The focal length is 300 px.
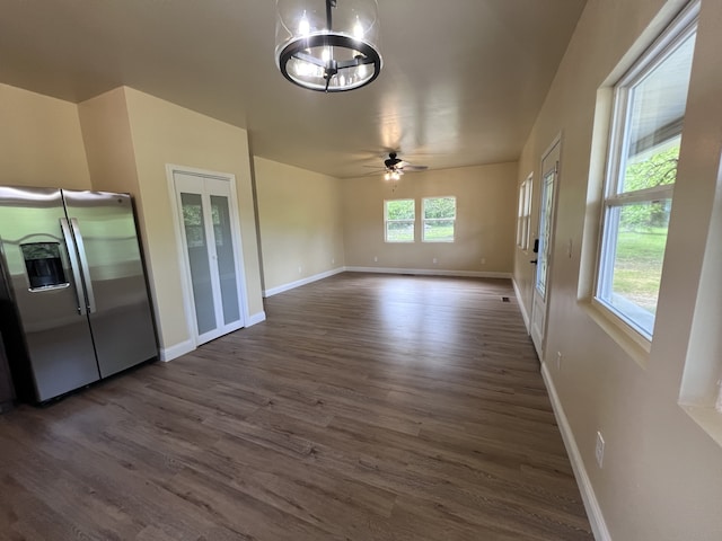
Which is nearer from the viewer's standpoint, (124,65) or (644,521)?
(644,521)

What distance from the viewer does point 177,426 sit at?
2.16 metres

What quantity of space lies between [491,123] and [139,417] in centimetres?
489

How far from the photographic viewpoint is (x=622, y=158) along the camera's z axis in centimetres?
153

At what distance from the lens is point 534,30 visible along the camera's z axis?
2023mm

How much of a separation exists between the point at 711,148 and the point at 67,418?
380cm

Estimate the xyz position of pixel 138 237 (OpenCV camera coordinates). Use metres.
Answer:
(-2.24, -0.34, 2.99)

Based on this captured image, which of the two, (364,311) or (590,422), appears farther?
(364,311)

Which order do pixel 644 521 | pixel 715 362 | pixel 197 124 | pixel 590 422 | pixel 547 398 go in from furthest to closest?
pixel 197 124 → pixel 547 398 → pixel 590 422 → pixel 644 521 → pixel 715 362

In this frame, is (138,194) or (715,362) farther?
(138,194)

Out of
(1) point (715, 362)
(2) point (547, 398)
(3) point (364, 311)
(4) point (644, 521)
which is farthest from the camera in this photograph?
(3) point (364, 311)

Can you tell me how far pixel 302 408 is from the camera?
234cm

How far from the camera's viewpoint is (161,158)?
3.04m

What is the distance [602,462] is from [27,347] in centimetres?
387

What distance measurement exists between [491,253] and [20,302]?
24.9ft

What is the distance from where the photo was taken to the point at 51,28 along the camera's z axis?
75.0 inches

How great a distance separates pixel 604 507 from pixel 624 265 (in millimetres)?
1110

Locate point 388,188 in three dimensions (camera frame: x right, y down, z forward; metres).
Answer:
(0.73, -2.17, 7.86)

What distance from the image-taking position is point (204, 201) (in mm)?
3551

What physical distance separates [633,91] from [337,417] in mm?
2600

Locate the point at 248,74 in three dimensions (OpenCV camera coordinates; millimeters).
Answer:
(-957, -1668, 2527)

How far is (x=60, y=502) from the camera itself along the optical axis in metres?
1.59

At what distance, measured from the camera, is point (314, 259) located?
24.5 ft
